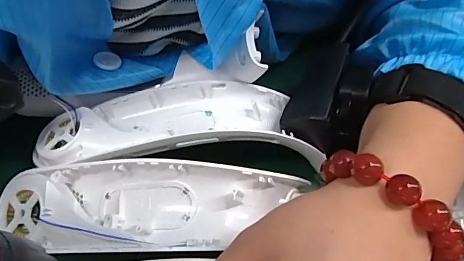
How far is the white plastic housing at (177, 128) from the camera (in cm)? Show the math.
Opposite edges: (33, 151), (323, 155)
Real size: about 19.3 cm
Size in pixels = sqrt((323 - 33)^2 + (155 - 151)^2) = 290 px
Focal length: about 400 px
Depth = focal length * real size / size in pixels = 400 * 19.3 / 290 = 26.6 cm
